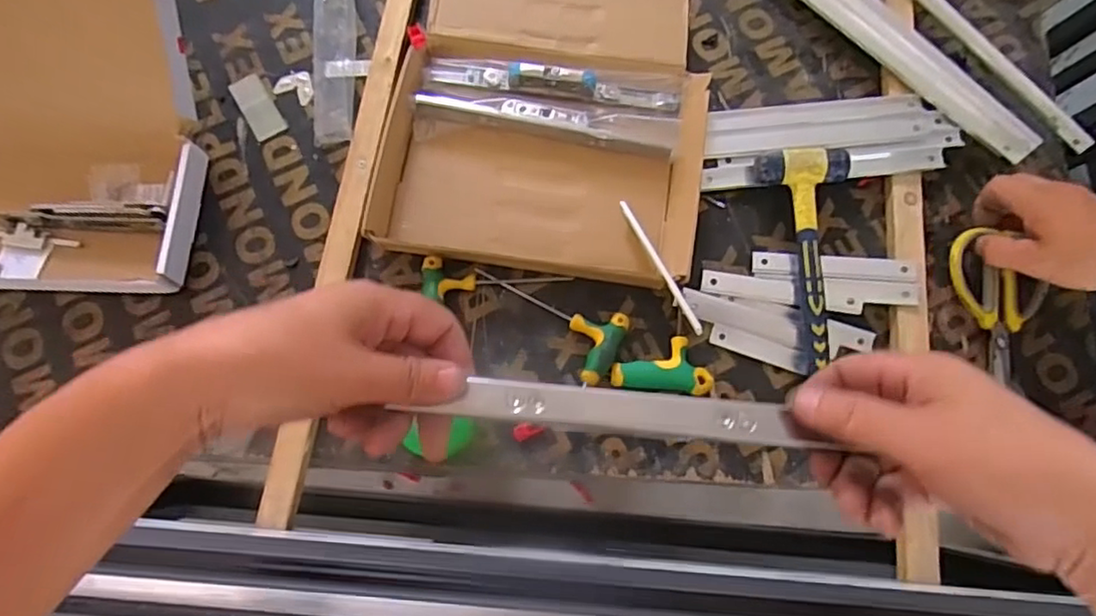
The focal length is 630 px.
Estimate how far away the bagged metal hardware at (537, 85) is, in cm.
59.2
